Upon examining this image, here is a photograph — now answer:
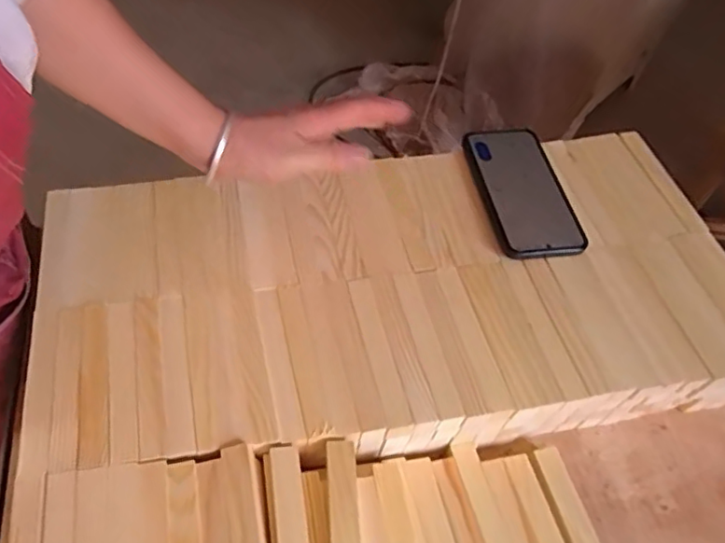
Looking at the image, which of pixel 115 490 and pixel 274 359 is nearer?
pixel 115 490

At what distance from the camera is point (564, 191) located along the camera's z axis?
0.589 metres

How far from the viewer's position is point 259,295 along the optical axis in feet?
1.624

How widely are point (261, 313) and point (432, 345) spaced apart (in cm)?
14.6

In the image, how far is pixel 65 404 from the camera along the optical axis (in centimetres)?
41.2

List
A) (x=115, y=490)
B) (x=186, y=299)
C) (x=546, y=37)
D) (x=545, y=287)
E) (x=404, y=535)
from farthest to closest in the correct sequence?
(x=546, y=37) → (x=545, y=287) → (x=186, y=299) → (x=404, y=535) → (x=115, y=490)

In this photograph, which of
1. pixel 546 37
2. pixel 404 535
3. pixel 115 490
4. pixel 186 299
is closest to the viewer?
pixel 115 490

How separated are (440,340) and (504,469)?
0.120 metres

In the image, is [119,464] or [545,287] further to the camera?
[545,287]

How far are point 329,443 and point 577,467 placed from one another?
231 millimetres

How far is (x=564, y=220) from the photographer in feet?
1.821

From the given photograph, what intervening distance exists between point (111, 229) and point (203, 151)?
145mm

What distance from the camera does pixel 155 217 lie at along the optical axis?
53.7 cm

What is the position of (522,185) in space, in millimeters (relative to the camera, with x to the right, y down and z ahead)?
(152, -82, 581)

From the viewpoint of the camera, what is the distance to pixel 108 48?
40.3 cm

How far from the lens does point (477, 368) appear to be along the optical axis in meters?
0.473

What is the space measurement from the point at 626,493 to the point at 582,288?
0.176 meters

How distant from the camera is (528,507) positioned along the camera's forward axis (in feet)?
1.540

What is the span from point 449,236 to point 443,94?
4.530 ft

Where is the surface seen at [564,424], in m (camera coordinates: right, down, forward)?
(0.175, 0.134, 0.517)

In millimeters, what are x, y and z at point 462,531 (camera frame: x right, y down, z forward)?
(78, 206, 455)

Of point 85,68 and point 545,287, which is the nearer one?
point 85,68

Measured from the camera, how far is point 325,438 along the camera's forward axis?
16.61 inches
